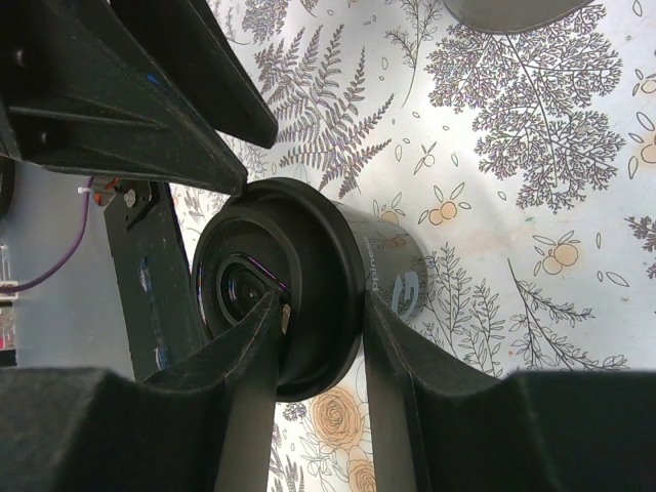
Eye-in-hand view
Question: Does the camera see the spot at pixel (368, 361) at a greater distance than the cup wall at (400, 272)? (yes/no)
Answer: no

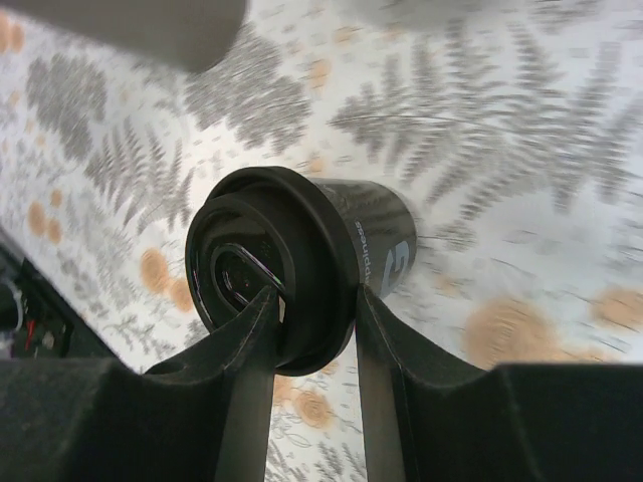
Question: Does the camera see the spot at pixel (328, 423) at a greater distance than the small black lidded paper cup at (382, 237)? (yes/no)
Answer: yes

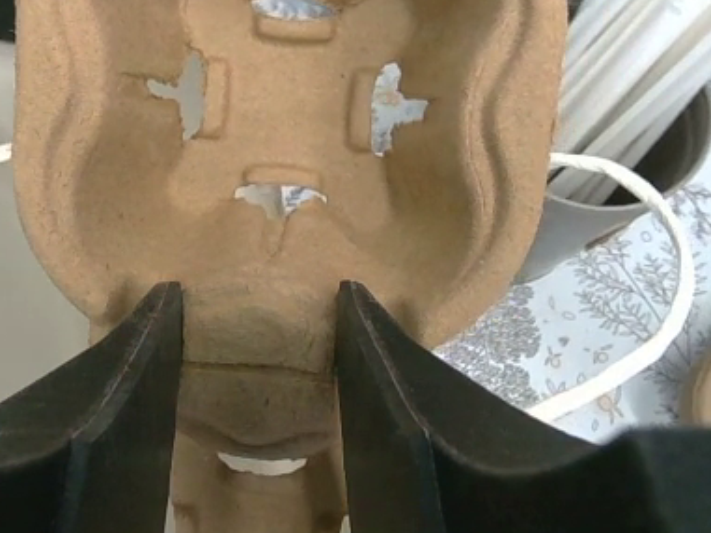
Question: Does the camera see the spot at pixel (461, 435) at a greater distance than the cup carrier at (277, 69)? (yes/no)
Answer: no

